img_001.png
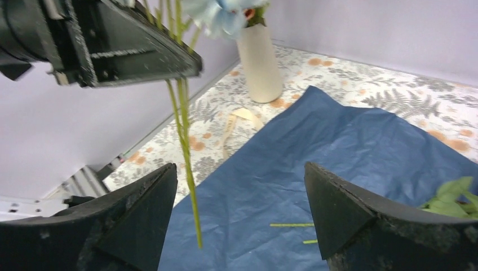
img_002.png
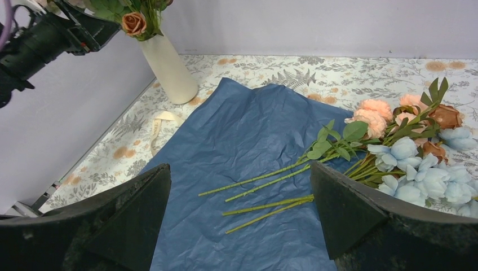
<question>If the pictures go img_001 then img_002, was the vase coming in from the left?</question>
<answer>No.</answer>
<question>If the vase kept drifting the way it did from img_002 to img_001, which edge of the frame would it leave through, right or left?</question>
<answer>Right.</answer>
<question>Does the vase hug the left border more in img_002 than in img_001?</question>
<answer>Yes.</answer>
